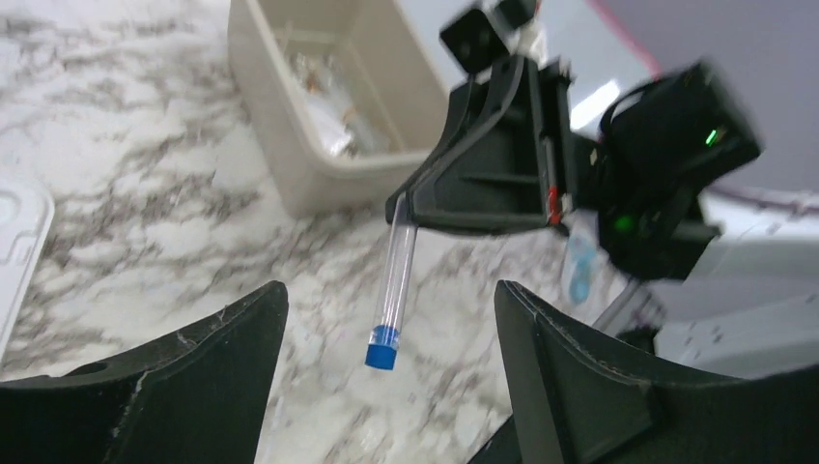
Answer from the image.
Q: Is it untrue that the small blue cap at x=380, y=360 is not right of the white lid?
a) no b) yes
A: b
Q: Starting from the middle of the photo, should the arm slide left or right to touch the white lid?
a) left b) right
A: a
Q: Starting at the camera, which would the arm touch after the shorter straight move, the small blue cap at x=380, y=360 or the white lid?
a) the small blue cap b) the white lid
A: a
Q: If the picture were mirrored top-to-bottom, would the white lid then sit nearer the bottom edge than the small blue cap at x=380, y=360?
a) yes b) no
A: a
